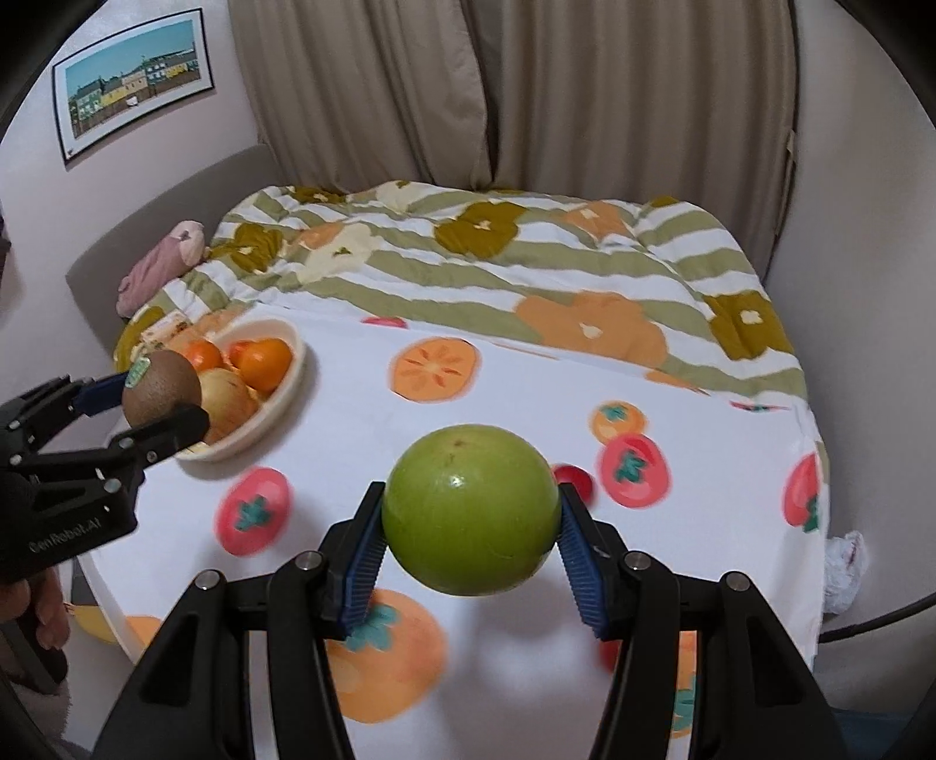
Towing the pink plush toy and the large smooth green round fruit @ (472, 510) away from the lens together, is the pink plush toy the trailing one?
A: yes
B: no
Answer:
B
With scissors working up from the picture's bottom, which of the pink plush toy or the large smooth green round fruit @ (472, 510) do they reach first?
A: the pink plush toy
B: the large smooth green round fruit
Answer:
B
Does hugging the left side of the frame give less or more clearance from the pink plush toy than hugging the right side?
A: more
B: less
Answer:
B
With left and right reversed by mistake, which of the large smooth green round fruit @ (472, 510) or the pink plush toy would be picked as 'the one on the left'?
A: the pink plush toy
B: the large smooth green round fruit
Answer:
B
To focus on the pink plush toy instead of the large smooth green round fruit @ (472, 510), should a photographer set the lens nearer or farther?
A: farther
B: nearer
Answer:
A
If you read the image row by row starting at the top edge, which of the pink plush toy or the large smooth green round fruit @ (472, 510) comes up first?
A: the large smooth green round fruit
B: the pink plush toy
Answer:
B
